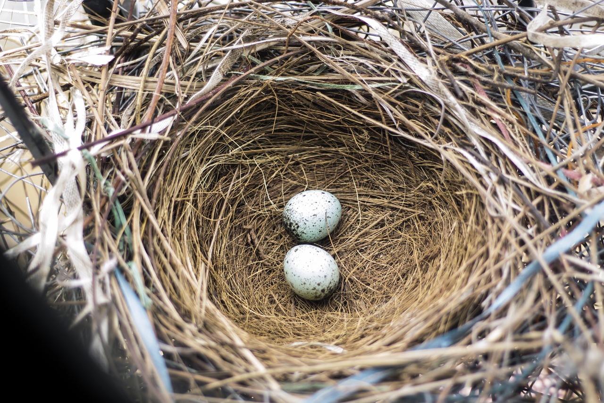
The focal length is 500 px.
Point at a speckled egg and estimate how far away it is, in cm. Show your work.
Pixel: (312, 215)
Opposite edges: (285, 226), (339, 203)
Apparent span = √((339 − 285)² + (226 − 203)²) = 59 px
Real span ≈ 2.6 cm
Depth = focal length × real span / apparent span = 500 × 2.6 / 59 = 22.0 cm
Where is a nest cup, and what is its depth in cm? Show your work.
Pixel: (369, 243)
Opposite edges: (166, 175), (478, 275)
Apparent span = √((478 − 166)² + (275 − 175)²) = 328 px
Real span ≈ 14.3 cm
Depth = focal length × real span / apparent span = 500 × 14.3 / 328 = 21.8 cm
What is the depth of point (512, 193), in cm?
17.2
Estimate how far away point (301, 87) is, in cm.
21.7
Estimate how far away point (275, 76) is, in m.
0.21
